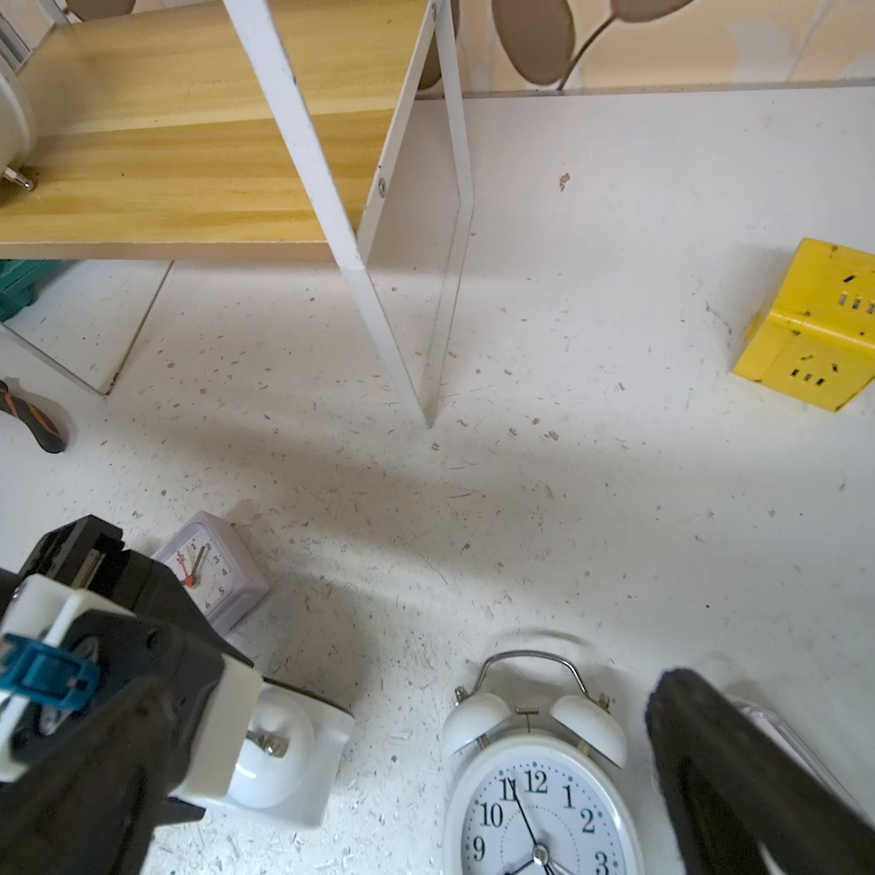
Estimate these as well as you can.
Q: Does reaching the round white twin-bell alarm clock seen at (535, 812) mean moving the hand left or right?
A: Measured against the claw, the round white twin-bell alarm clock seen at (535, 812) lies right.
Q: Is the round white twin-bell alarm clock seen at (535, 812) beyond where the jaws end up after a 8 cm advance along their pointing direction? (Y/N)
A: N.
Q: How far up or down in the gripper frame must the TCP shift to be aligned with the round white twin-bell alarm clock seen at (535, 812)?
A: In the gripper's frame, the vertical correction needed to align with the round white twin-bell alarm clock seen at (535, 812) is 15.0 cm down.
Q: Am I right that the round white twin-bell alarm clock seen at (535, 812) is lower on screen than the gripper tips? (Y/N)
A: Y.
